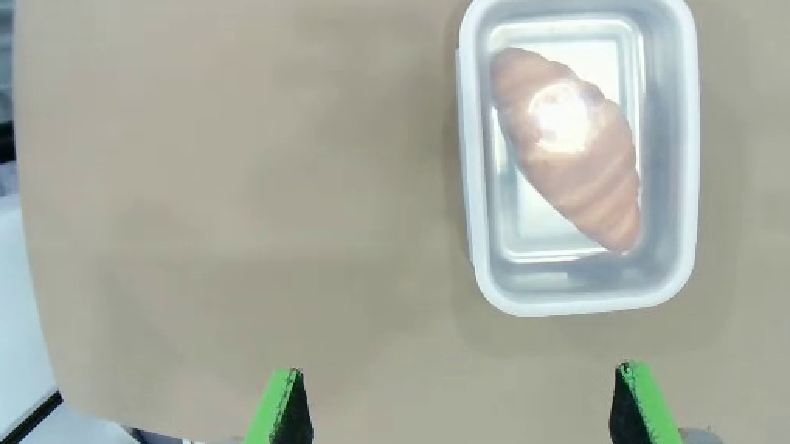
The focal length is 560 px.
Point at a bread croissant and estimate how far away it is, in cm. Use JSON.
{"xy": [568, 132], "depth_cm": 31.0}
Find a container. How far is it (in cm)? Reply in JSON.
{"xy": [620, 31], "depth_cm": 33.5}
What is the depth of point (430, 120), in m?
0.359
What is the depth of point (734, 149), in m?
0.353
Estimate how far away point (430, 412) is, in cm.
41.8
